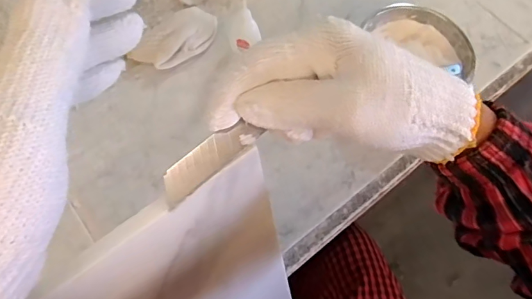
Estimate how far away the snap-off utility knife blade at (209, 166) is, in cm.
23.2
